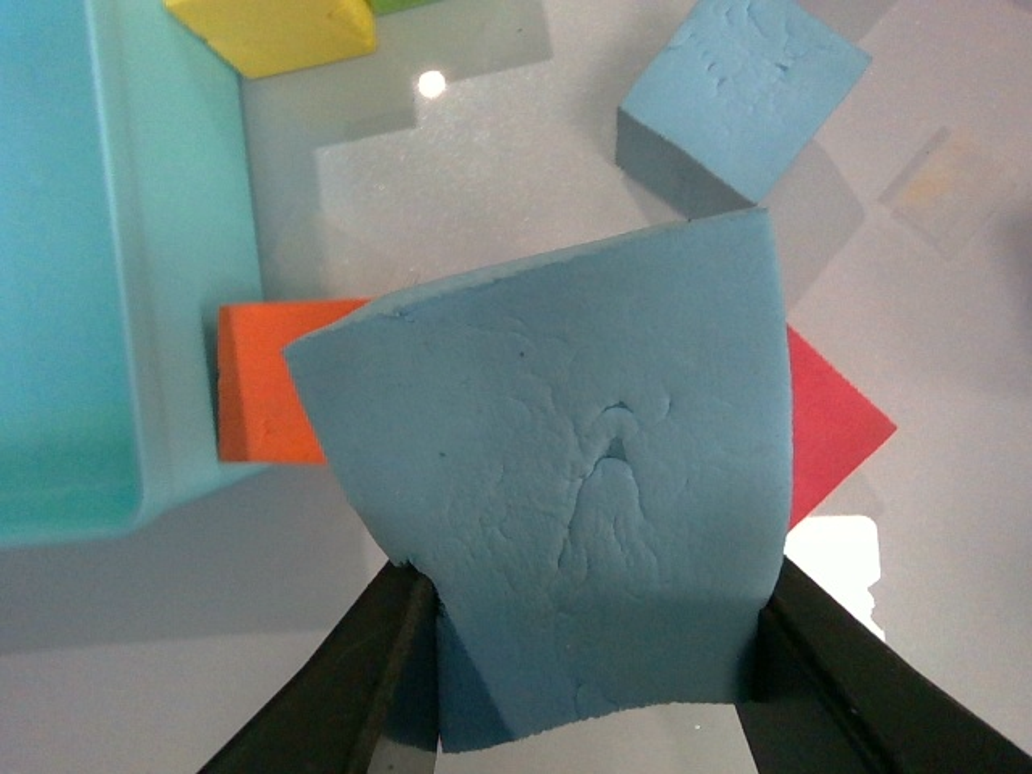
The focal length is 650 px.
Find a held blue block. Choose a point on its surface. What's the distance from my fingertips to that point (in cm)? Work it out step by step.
Where the fingertips would meet: at (571, 531), depth ≈ 10.2 cm
Held blue block: at (555, 502), depth ≈ 8.2 cm
Ahead = object depth - fingertip depth = 8.2 - 10.2 = -2.0 cm
Right of the fingertips ≈ -0.4 cm
Down from the fingertips ≈ -0.8 cm
Straight-line distance = √(ahead² + right² + down²) = √((-2.0)² + (-0.4)² + (-0.8)²) = 2.2 cm
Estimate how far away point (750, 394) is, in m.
0.078
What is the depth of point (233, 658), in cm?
30.1
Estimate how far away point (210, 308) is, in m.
0.244
